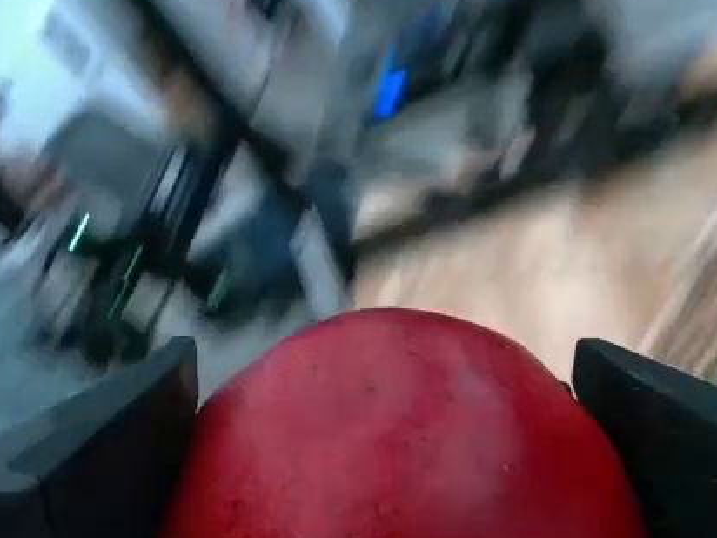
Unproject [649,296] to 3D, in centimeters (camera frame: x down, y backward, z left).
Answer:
(2.5, -52.3, -26.6)

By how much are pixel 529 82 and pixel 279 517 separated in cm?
47.5

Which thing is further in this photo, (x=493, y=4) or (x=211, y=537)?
(x=493, y=4)

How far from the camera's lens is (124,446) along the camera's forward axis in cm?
7.5

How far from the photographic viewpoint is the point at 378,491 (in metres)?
0.070

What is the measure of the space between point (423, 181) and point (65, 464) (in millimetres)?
800

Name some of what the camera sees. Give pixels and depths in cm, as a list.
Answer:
- red apple (399, 451): 7.3 cm

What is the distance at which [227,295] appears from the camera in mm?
902

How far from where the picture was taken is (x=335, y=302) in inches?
29.56

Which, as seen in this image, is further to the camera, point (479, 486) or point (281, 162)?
point (281, 162)

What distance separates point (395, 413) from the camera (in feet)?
0.253

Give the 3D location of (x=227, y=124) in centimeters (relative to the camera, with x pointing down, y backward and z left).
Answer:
(-17.1, -66.3, 15.6)

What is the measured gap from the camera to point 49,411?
2.88 inches

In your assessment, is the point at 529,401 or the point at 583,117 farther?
the point at 583,117

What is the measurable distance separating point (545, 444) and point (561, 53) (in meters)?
0.456

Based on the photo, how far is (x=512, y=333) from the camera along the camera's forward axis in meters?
0.576

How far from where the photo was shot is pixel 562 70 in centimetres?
46.8

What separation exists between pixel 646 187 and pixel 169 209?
2.089 ft
